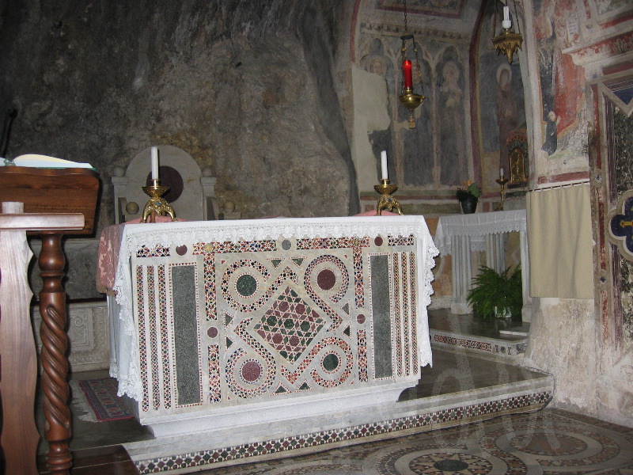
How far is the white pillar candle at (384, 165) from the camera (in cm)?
403.5
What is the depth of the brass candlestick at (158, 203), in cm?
351.2
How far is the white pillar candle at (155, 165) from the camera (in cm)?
346.9
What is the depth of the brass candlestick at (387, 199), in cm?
416.0
